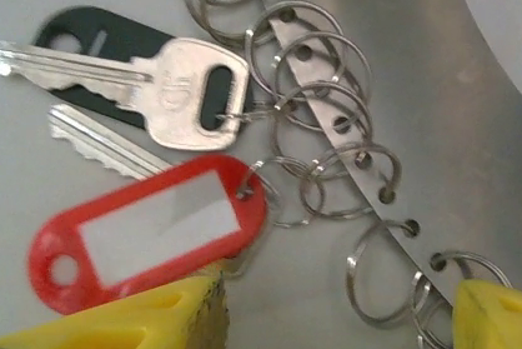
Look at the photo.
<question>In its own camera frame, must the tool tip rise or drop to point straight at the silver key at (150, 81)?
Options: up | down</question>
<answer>up</answer>
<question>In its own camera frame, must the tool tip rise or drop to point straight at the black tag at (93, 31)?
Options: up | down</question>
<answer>up</answer>
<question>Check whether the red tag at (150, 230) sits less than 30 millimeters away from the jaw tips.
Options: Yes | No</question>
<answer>No</answer>
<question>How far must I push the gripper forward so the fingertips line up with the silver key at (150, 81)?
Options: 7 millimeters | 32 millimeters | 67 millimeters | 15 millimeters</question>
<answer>32 millimeters</answer>
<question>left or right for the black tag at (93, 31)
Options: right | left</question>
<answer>left</answer>
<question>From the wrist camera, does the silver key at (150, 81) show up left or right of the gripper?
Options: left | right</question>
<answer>left</answer>
